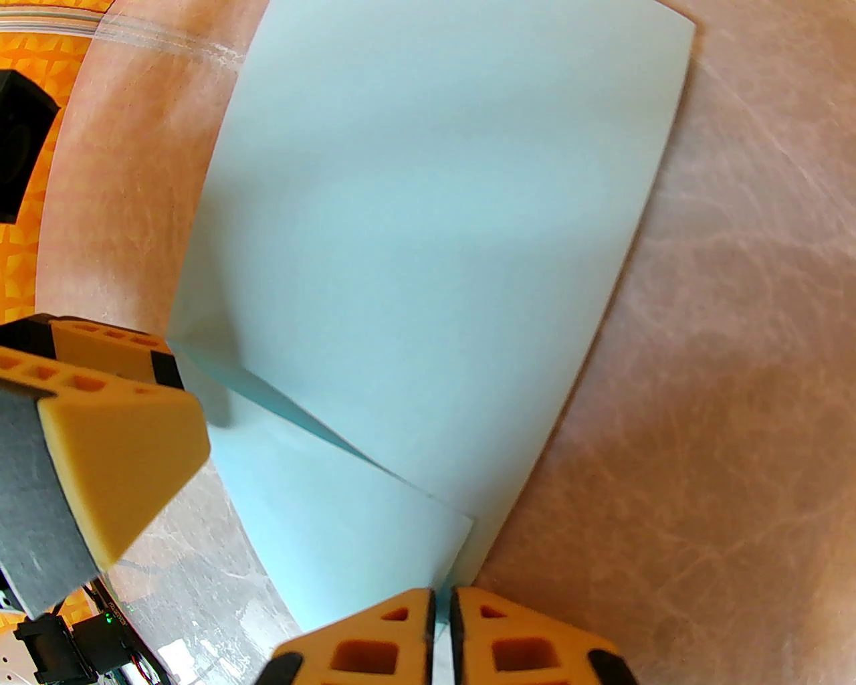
Estimate the sideways and vertical offset of the paper at pixel x=429, y=182 from the gripper's line of sight.
0.1 inches left, 3.1 inches up
what depth is the paper at pixel x=429, y=182 at
3.2 inches
